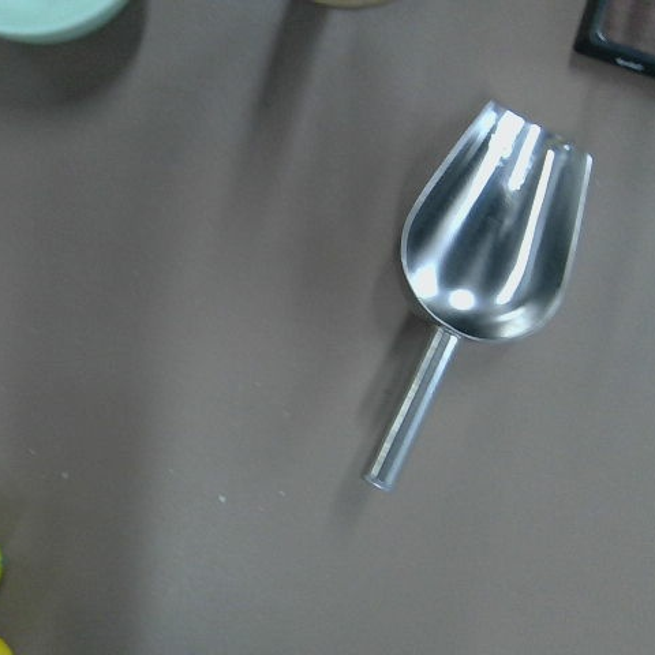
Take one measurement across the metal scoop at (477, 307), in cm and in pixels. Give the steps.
True size ≈ 7.6 cm
Edge pixels: (410, 287), (540, 326)
Size in pixels = √((540 - 410)² + (326 - 287)²) = 136 px
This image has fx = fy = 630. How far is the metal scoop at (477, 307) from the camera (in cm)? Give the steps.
Depth = focal length · true size / size in pixels = 630 · 7.6 / 136 = 35.2 cm
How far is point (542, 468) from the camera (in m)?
0.396
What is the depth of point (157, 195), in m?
0.380
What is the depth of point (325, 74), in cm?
38.1
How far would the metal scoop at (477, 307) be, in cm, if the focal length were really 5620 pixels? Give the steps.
Depth = focal length · true size / size in pixels = 5620 · 7.6 / 136 = 314.1 cm
